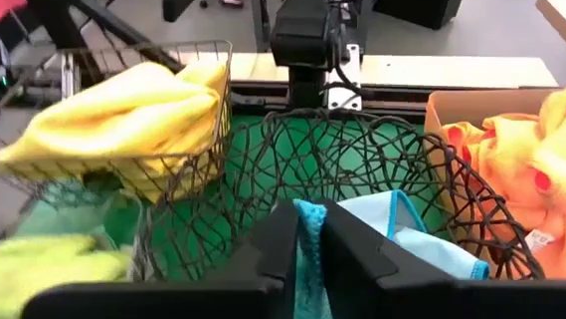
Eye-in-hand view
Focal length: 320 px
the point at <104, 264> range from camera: 287mm
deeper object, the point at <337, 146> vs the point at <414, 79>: the point at <414, 79>
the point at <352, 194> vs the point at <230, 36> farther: the point at <230, 36>
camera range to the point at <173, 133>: 354mm
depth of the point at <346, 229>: 80mm
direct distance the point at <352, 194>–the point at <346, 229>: 335mm
